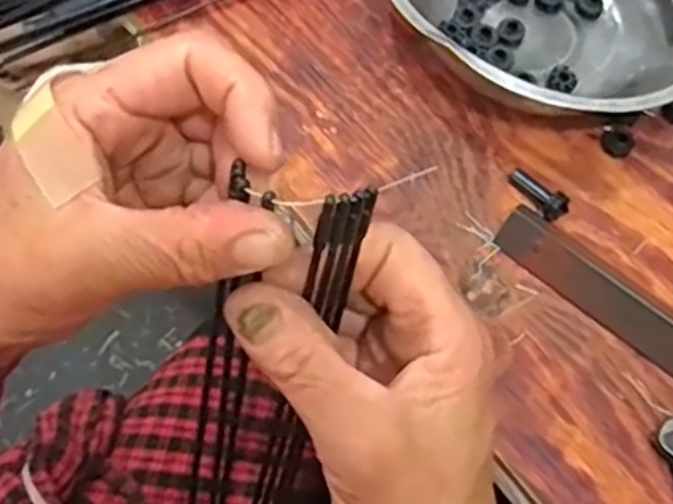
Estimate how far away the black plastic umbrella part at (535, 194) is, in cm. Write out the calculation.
Edges: (517, 169), (563, 215)
Physical size ≈ 4.0 cm
Apparent size = √((563 - 517)² + (215 - 169)²) = 65 px
Focal length ≈ 830 px
Distance from the camera = focal length · physical size / apparent size = 830 · 4.0 / 65 = 51.1 cm
